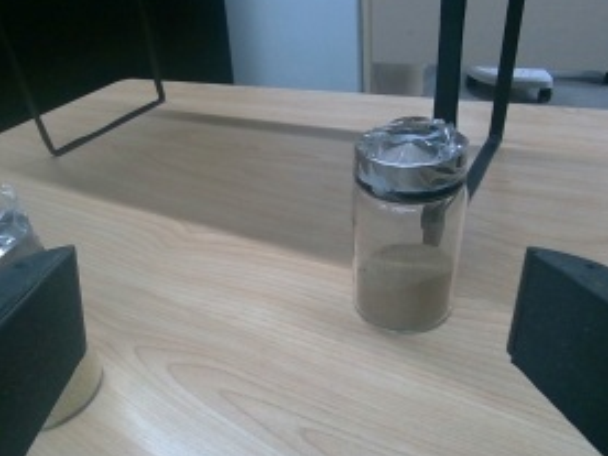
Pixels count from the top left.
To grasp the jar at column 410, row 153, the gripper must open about 6.0 cm.
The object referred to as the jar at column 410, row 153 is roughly 13.3 cm long.
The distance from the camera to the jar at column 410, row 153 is 25.6 cm.
